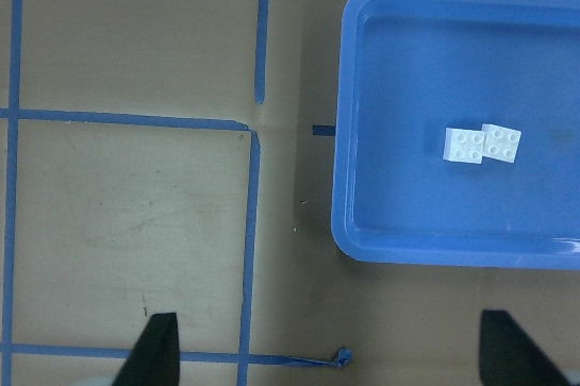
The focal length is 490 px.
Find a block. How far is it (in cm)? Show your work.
Position in the image: (464, 144)
Opposite edges: (445, 143), (482, 147)
Apparent size = √((482 − 445)² + (147 − 143)²) = 37 px
Physical size ≈ 3.6 cm
Distance from the camera = focal length × physical size ÷ apparent size = 490 × 3.6 ÷ 37 = 47.7 cm
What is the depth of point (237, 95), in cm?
49.6
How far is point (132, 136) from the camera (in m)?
0.496
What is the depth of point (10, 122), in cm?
49.2
